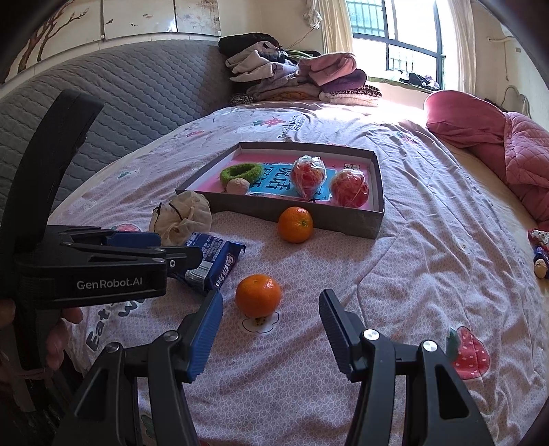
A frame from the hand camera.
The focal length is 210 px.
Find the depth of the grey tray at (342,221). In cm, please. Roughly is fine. The depth is 23 cm.
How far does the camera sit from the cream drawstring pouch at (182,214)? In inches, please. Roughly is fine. The camera is 9 in from the cream drawstring pouch at (182,214).
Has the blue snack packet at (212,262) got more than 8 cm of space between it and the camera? yes
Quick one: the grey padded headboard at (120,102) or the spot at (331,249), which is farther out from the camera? The grey padded headboard at (120,102) is further away.
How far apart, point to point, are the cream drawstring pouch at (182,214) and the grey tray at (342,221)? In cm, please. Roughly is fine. That's roughly 19 cm.
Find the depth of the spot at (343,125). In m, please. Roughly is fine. Around 0.56 m.
